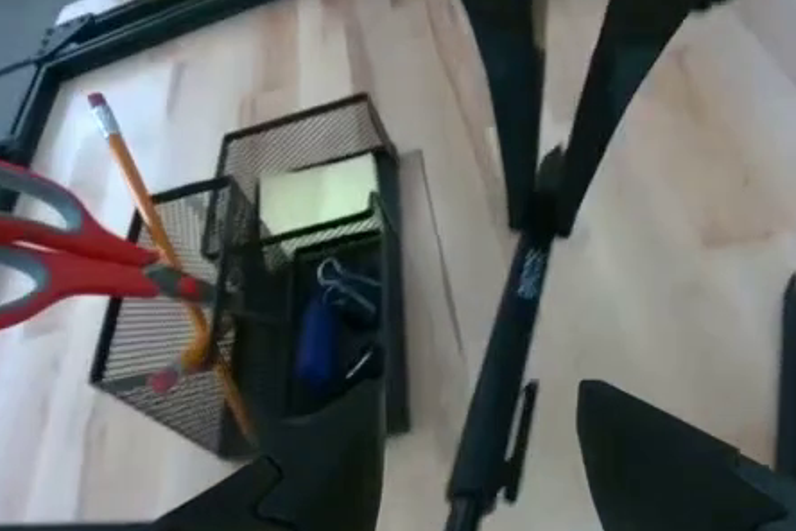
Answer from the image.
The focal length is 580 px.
Seen from the camera, does reaching the orange pencil at (x=228, y=386) from its left put the hand between the red scissors at (x=79, y=262) and the orange pencil at (x=228, y=386)?
1. yes
2. no
1. yes
Counting pixel columns from the left edge, does the red scissors at (x=79, y=262) sit in a higher-numbered column than the orange pencil at (x=228, y=386)?
1. no
2. yes
1. no
Looking from the bottom of the picture upward, is the red scissors at (x=79, y=262) seen earlier than the orange pencil at (x=228, y=386)?
1. yes
2. no
2. no
